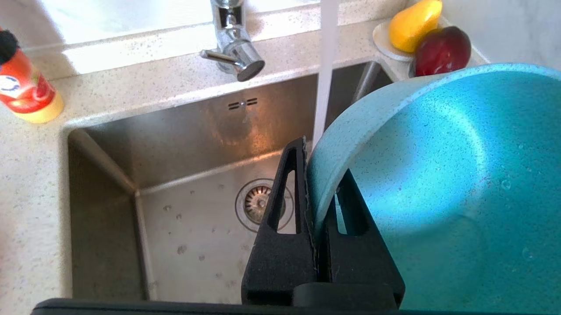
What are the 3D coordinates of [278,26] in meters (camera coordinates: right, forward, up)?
(-0.003, 0.490, 0.233)

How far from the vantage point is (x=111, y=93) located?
0.411 meters

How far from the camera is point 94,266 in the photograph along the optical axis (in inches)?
13.72

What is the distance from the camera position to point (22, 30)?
37.2 centimetres

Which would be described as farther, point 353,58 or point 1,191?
point 353,58

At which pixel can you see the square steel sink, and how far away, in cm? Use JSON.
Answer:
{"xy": [188, 131], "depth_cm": 47.4}

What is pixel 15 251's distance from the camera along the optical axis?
0.963 feet

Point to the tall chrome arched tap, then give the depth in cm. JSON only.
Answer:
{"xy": [232, 47], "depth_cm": 38.1}

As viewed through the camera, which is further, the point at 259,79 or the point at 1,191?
the point at 259,79

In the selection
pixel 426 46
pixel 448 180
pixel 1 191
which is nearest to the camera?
pixel 448 180

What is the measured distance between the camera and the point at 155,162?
20.01 inches

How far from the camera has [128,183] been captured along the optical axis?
52.4cm

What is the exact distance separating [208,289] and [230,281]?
0.129ft

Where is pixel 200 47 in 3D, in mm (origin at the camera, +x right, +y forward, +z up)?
(-131, 462, 185)

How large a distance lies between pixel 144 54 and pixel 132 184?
0.790 feet

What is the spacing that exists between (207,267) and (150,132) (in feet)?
0.823

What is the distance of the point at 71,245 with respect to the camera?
315 millimetres

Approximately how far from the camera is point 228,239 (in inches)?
20.75

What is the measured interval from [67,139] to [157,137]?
119 millimetres
